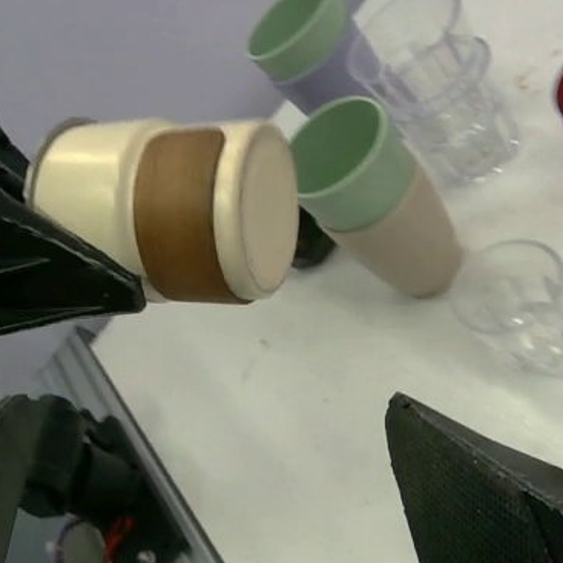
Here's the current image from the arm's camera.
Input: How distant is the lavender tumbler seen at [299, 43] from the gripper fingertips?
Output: 41.1 centimeters
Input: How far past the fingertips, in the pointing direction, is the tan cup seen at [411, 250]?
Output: 22.0 centimeters
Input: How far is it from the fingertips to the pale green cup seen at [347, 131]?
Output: 30.8 centimeters
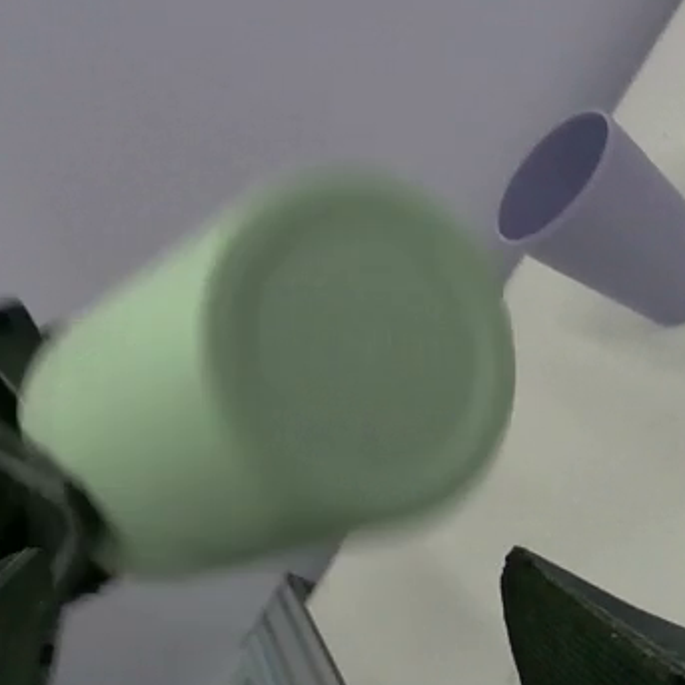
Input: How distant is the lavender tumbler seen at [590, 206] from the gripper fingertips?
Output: 34.9 centimeters
